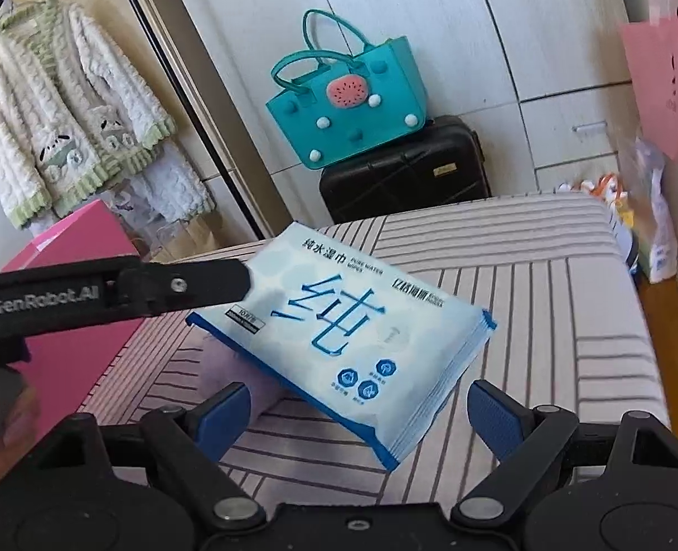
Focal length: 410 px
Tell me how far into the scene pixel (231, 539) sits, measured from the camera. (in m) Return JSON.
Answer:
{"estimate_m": 0.048}
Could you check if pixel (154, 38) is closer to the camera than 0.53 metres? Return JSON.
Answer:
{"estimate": false}
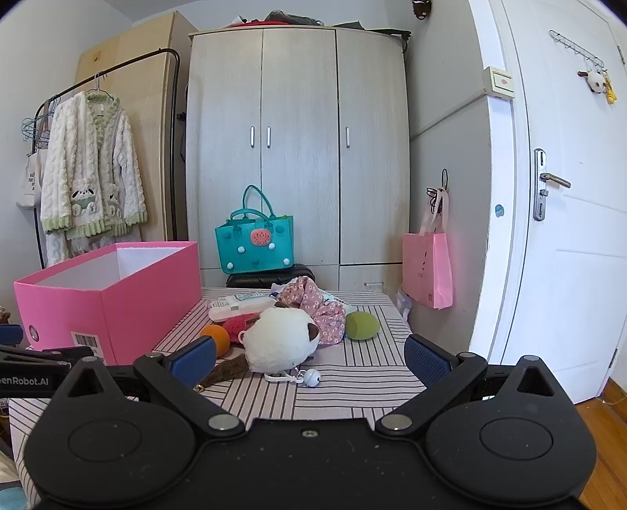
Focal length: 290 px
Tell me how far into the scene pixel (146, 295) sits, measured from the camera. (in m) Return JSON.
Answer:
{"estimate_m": 0.334}
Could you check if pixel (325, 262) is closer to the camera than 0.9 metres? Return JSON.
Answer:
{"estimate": false}
